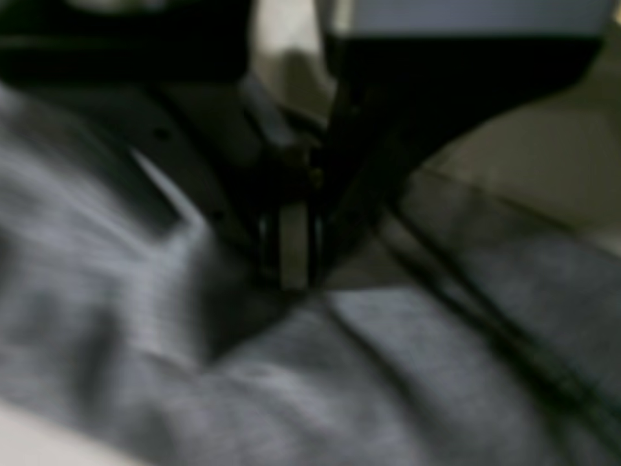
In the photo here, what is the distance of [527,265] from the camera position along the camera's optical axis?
0.134m

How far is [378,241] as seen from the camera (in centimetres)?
13.1

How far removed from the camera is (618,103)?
0.459 ft

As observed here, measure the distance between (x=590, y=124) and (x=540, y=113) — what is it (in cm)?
1.8

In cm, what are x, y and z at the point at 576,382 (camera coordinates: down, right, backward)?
(4.9, 8.7, -12.3)

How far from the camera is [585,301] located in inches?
5.11

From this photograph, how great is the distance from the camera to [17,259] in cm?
13.3

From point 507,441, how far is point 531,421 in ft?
0.034

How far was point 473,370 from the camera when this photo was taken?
122 mm

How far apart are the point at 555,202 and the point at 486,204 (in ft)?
0.078

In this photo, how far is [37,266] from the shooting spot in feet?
0.435

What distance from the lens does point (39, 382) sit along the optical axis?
12.2cm

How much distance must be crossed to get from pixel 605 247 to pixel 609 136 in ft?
0.137

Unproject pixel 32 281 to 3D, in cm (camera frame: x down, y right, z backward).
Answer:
(1.9, -10.9, -13.1)

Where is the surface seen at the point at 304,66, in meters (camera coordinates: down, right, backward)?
(-0.069, -0.003, -0.145)

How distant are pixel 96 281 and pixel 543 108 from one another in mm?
184

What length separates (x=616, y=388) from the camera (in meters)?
0.124
